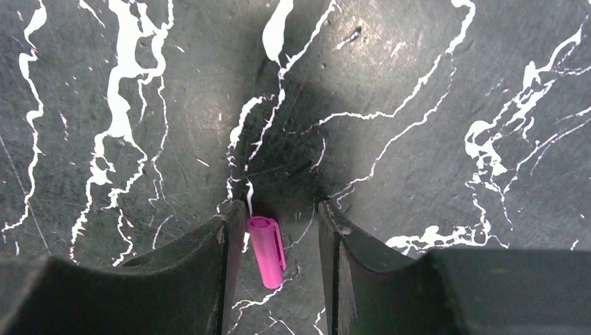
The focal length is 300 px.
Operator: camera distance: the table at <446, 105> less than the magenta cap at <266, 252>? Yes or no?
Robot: Yes
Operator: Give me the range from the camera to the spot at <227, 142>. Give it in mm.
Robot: Looks like 137 mm.
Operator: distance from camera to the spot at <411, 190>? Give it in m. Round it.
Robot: Approximately 0.15 m.
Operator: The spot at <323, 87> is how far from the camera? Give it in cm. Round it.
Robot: That's 13 cm.
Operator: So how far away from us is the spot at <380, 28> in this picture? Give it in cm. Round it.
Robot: About 12 cm from the camera.
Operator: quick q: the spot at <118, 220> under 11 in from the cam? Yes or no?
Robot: Yes
